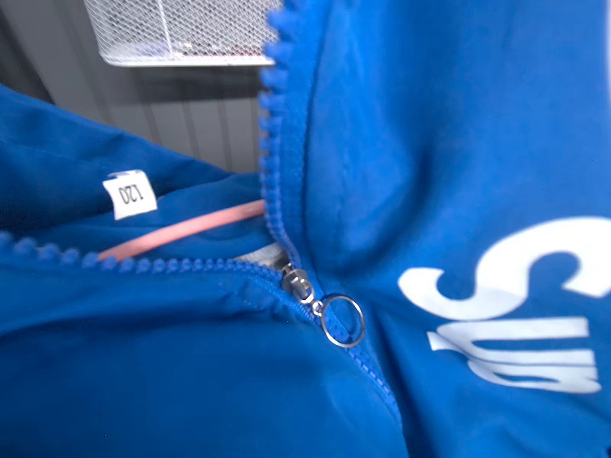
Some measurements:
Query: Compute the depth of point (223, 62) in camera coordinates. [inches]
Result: 11.4 in.
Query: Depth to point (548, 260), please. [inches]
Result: 2.4 in.
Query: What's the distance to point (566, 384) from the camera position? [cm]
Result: 9.2 cm.
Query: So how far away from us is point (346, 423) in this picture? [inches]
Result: 3.2 in.
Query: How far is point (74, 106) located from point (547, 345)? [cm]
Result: 53.2 cm.
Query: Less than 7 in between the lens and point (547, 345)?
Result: Yes.
